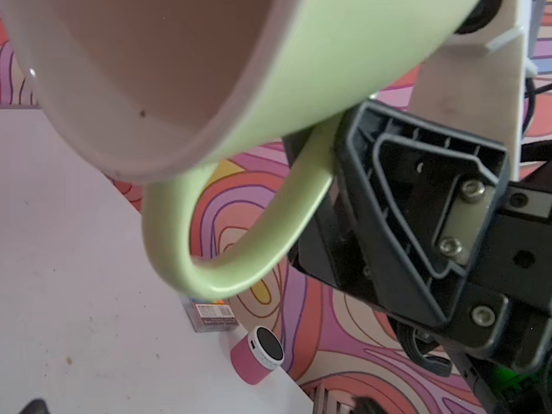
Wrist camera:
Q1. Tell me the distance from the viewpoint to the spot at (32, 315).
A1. about 0.394 m

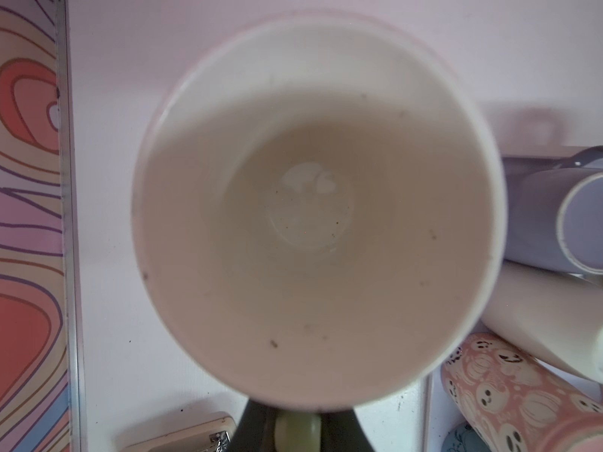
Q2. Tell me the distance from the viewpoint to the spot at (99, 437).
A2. about 0.309 m

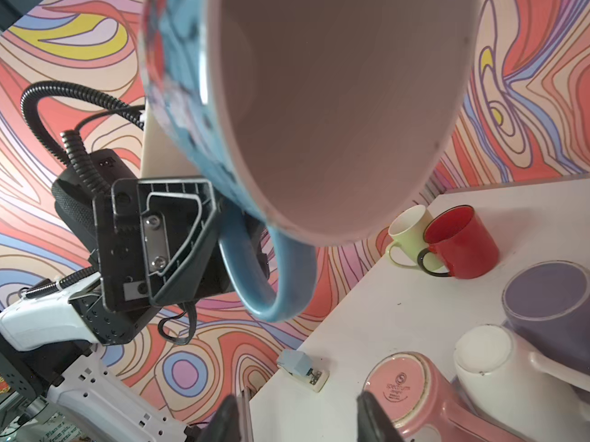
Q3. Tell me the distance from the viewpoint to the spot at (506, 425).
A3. about 0.250 m

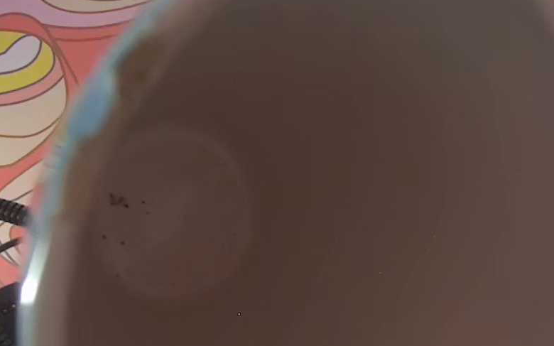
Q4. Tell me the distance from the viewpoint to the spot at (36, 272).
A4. about 0.044 m

